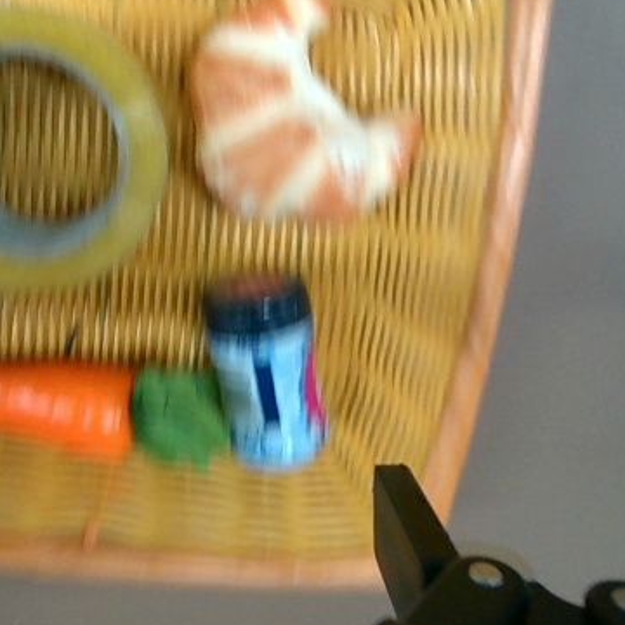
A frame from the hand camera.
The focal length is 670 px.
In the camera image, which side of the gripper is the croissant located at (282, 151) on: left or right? right
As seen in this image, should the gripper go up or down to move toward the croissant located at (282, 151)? up
